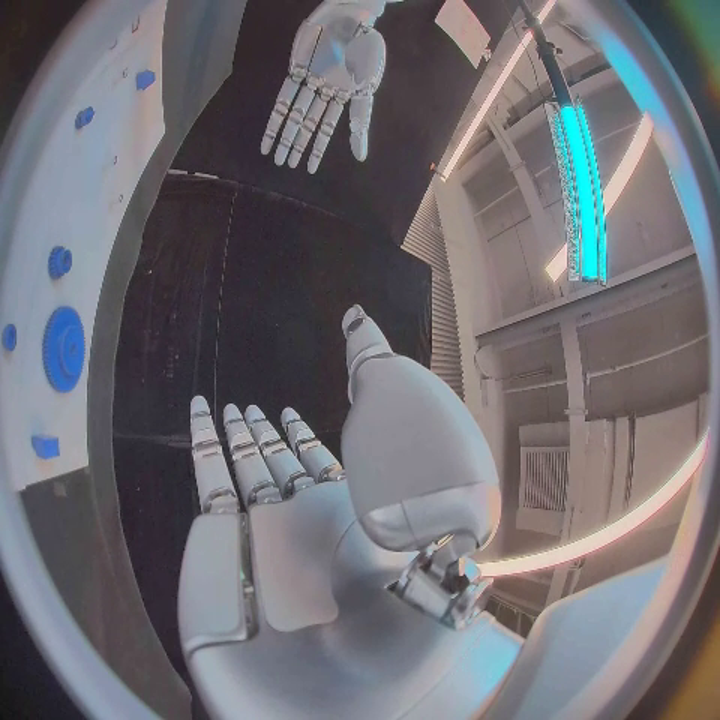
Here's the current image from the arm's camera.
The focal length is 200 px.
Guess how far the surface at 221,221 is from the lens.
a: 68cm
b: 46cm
a
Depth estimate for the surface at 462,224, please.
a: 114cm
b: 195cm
b
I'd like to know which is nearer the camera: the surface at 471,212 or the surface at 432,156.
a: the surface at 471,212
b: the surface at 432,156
b
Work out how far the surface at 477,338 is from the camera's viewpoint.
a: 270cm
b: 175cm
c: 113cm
b
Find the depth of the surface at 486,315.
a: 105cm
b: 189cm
b
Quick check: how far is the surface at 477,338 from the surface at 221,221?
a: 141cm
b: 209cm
b
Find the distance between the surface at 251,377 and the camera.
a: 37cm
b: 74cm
b
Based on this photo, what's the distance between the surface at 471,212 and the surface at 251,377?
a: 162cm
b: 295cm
b
